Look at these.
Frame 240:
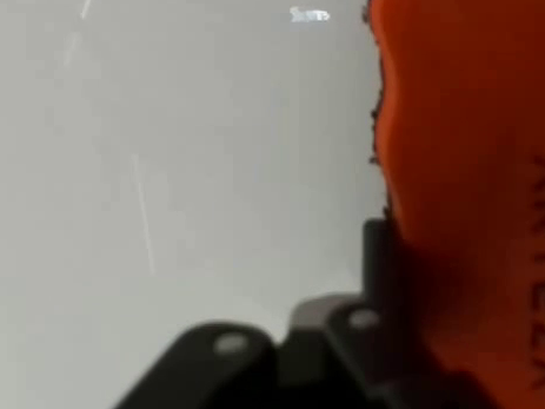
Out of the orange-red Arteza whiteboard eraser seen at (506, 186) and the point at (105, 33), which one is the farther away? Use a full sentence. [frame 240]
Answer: When the orange-red Arteza whiteboard eraser seen at (506, 186) and the point at (105, 33) are compared by camera distance, the farther is the point at (105, 33).
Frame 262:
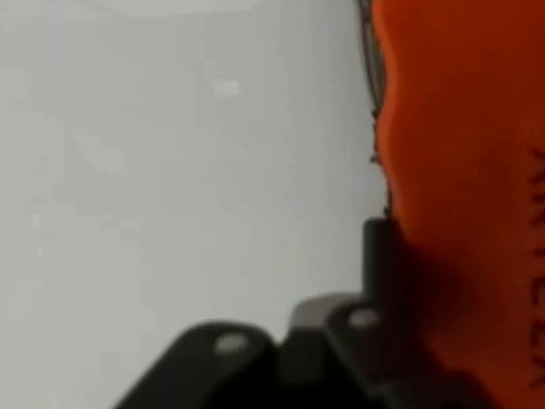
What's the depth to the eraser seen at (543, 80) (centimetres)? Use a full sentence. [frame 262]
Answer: In camera coordinates, the eraser seen at (543, 80) has a depth of 14.3cm.
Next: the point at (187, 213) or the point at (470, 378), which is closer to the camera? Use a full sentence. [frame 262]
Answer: In the depth comparison of the point at (187, 213) and the point at (470, 378), the closer one is the point at (470, 378).
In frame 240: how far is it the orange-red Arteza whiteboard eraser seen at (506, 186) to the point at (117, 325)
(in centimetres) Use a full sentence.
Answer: The segment joining the orange-red Arteza whiteboard eraser seen at (506, 186) and the point at (117, 325) has a length of 9.8cm.
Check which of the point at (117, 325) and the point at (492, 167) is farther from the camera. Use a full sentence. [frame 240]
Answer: Comparing the point at (117, 325) with the point at (492, 167), the object at greater depth is the point at (117, 325).
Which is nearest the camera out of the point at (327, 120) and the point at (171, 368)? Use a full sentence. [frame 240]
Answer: Of the point at (171, 368) and the point at (327, 120), the one nearer the lens is the point at (171, 368).
